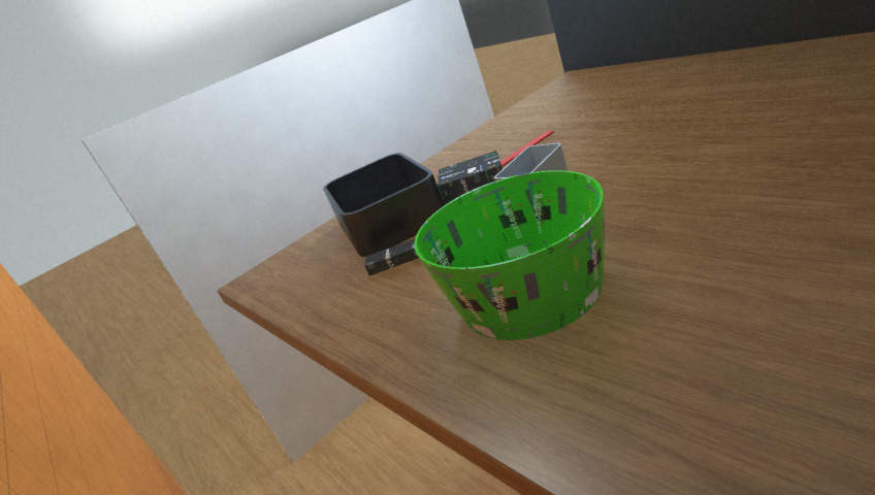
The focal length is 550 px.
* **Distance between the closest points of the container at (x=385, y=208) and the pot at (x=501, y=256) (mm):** 192
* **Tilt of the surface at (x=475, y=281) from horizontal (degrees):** 81
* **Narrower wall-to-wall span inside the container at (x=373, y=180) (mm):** 149
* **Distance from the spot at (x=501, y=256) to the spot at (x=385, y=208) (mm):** 232
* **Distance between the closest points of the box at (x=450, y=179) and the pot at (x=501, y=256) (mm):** 228
